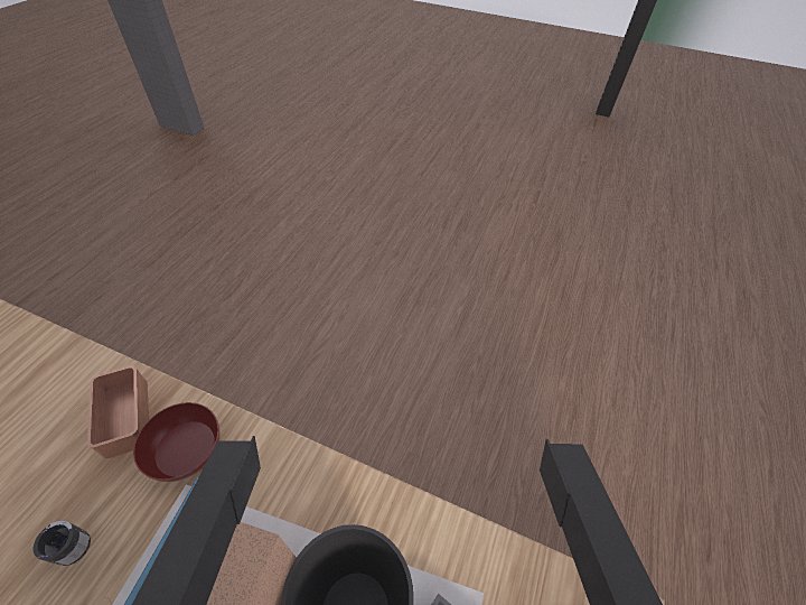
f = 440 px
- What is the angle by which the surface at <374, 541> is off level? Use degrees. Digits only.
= 82
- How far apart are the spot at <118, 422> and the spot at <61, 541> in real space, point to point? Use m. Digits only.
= 0.116
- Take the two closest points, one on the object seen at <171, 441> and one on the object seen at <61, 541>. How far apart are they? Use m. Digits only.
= 0.063
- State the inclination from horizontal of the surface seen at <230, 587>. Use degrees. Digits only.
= 0
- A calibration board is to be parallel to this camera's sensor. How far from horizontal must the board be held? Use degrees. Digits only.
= 40
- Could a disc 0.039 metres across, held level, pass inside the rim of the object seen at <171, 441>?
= Yes
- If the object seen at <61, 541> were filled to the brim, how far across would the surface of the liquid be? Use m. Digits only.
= 0.024
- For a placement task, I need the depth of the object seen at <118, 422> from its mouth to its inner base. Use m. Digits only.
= 0.027
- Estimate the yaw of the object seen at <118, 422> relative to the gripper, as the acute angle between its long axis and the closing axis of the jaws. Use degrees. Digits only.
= 67
